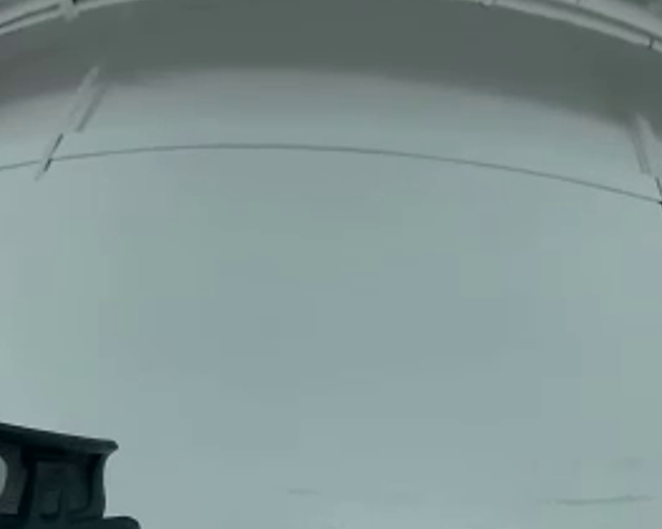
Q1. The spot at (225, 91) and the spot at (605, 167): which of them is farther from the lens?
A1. The spot at (225, 91)

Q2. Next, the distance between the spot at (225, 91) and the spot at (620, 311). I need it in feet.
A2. 5.6 feet

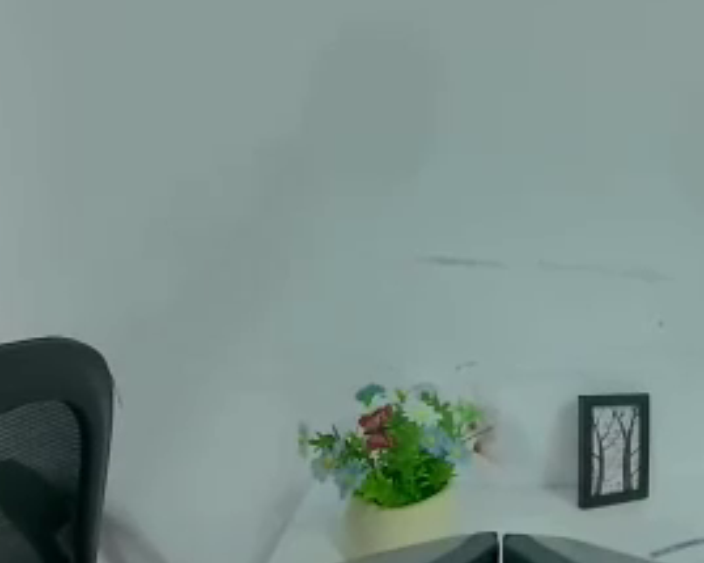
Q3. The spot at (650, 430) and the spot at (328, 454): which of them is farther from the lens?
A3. The spot at (650, 430)

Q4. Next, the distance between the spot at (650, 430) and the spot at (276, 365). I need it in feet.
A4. 1.8 feet

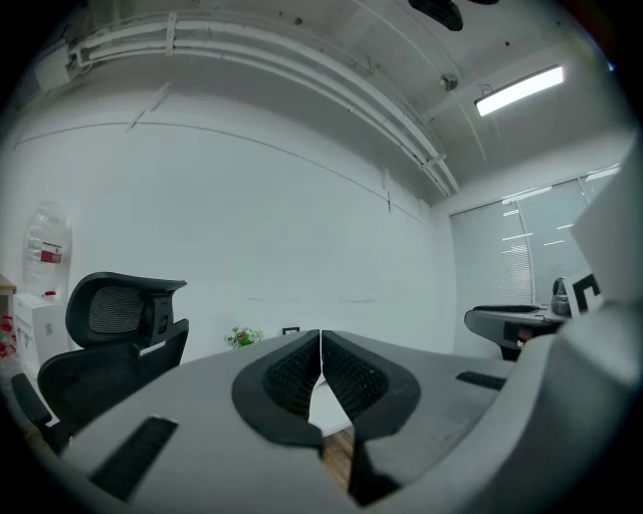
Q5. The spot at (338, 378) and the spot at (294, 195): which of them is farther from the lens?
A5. The spot at (294, 195)

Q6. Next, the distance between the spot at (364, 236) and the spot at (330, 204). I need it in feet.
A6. 1.4 feet

